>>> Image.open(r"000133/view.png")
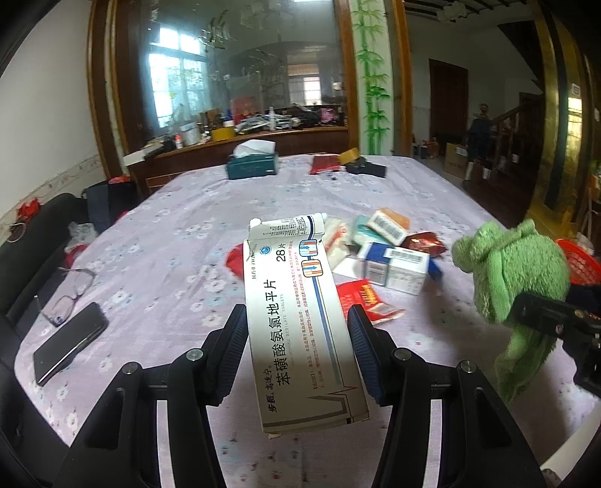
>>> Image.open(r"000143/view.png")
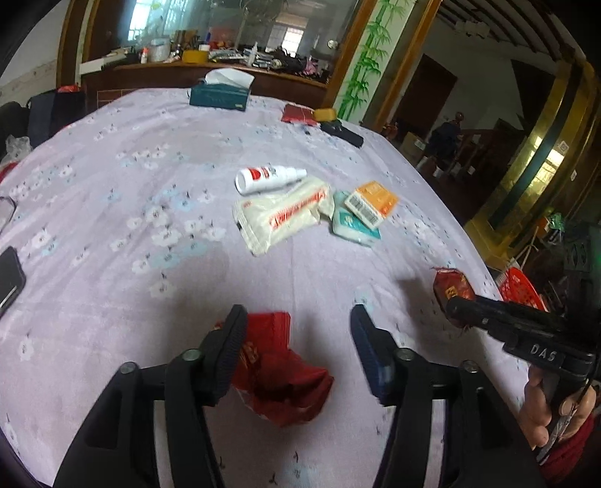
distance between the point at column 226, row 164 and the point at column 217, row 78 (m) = 0.354
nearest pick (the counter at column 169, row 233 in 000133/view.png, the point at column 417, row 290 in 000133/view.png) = point at column 417, row 290 in 000133/view.png
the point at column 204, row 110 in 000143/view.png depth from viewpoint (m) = 0.423
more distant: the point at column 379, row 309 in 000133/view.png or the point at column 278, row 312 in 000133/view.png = point at column 379, row 309 in 000133/view.png
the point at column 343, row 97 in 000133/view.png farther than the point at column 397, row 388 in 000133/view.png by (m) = 0.808
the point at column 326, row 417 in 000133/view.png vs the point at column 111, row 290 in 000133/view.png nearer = point at column 326, row 417 in 000133/view.png
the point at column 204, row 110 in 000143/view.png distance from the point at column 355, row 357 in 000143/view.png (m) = 0.543
